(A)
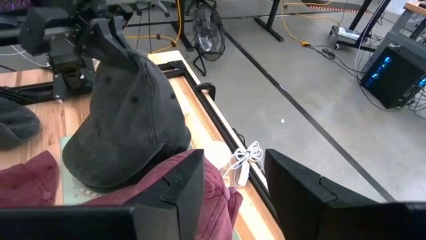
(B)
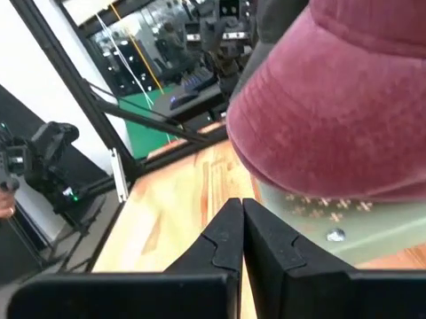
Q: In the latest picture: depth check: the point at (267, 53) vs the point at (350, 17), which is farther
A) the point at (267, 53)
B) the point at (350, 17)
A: A) the point at (267, 53)
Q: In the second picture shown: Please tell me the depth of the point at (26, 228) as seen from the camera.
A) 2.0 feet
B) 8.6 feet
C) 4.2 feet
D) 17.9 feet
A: B) 8.6 feet
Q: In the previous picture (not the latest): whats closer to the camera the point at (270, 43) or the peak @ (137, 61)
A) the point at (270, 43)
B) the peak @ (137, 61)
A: B) the peak @ (137, 61)
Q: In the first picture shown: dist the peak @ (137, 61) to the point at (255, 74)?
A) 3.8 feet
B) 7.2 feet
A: B) 7.2 feet
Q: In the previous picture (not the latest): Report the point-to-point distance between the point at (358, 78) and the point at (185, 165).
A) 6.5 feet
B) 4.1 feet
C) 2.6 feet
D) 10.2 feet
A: D) 10.2 feet
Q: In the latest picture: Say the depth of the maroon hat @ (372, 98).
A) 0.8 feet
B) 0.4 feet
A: B) 0.4 feet
